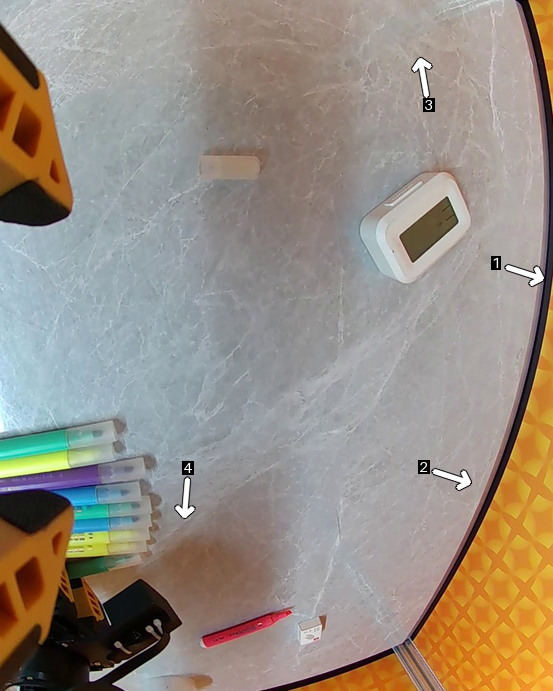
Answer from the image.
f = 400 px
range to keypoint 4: 31.1 cm
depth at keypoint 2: 43.6 cm
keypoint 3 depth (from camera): 24.4 cm
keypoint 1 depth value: 36.8 cm
